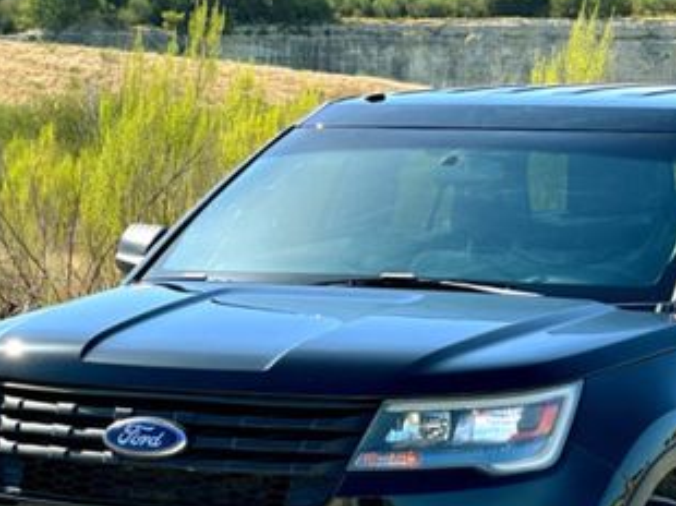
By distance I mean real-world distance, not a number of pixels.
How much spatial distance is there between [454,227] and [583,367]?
1188 mm

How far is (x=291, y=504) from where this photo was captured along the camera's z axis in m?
5.15

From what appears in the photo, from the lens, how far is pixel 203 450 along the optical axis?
522cm

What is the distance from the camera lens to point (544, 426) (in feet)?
17.3

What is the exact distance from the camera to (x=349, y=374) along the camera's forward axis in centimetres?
524

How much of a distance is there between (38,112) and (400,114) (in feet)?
76.1

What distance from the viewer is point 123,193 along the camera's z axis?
56.7ft

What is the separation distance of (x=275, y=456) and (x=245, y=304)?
0.87m

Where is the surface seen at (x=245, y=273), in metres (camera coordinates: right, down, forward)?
(-0.27, 0.06, 6.52)

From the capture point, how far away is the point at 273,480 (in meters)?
5.17

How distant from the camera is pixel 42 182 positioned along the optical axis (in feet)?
58.6

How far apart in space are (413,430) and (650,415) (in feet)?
2.30

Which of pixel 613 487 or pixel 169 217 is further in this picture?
pixel 169 217

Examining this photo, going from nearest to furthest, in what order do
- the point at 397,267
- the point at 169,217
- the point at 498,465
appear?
the point at 498,465 < the point at 397,267 < the point at 169,217

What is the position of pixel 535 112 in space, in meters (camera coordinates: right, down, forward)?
(0.59, -0.42, 6.84)

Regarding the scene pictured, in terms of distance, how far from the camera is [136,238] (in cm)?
693

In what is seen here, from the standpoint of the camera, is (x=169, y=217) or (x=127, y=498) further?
(x=169, y=217)

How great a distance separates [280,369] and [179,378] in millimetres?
237

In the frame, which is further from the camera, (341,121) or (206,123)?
(206,123)

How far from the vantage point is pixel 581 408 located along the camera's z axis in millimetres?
5345

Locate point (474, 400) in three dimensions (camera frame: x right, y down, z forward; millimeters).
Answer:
(314, 339, 5224)

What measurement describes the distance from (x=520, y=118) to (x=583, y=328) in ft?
4.16

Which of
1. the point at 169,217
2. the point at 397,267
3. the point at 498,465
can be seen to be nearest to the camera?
the point at 498,465
